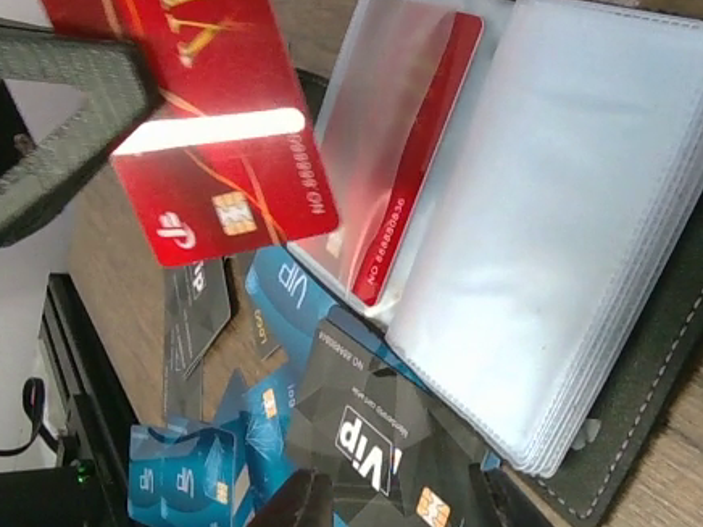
Prompt: After a 90-degree counterclockwise rotation of the image, is the dark card at pixel (x=376, y=474) positioned below or above the held card at pixel (x=179, y=70)?
Response: above

Prompt: Viewing this photo the right way up, on which side of the held card at pixel (x=179, y=70) does the dark card at pixel (x=376, y=474) appear: left or right?
Response: right

Prompt: Suppose the image is a map with north at the top. Is the held card at pixel (x=179, y=70) north of the dark card at pixel (x=376, y=474)?
Response: yes

